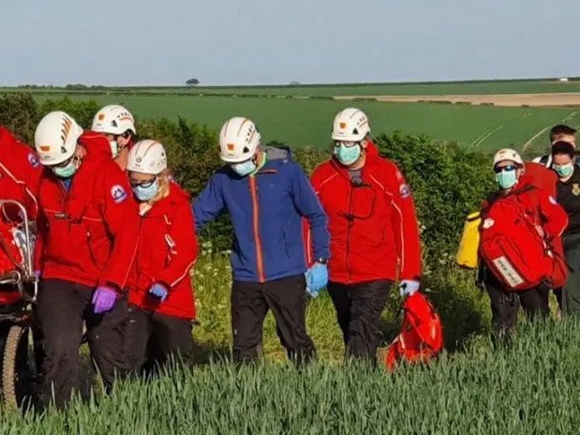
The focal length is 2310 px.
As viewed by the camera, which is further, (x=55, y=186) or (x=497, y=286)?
(x=497, y=286)

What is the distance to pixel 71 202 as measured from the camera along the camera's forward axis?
1251cm

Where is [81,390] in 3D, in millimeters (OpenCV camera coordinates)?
(-1183, 983, 13128)

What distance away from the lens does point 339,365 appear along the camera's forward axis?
12.6 meters

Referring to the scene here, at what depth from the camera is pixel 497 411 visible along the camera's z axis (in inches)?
409

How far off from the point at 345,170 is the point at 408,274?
31.0 inches

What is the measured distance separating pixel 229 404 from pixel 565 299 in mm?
8280

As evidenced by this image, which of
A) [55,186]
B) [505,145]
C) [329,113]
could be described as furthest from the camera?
[329,113]

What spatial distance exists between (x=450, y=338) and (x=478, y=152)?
8915 millimetres

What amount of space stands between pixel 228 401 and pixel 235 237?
150 inches

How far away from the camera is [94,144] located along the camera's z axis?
13050 millimetres

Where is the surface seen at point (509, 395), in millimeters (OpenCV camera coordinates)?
(1046, 847, 11007)

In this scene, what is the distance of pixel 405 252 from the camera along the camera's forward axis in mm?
14814

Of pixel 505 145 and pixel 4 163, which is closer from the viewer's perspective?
pixel 4 163

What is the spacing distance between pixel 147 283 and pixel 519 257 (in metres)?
3.48

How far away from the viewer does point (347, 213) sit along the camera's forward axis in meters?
14.8

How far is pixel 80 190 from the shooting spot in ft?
40.9

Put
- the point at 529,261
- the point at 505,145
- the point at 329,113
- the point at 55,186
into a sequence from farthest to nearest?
the point at 329,113
the point at 505,145
the point at 529,261
the point at 55,186

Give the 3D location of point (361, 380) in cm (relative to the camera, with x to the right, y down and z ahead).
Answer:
(36, 81, 1157)

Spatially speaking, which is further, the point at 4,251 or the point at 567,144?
the point at 567,144

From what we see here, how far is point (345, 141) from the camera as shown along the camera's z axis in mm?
14697

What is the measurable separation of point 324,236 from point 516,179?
9.05ft

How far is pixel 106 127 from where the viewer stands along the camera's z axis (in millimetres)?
14378
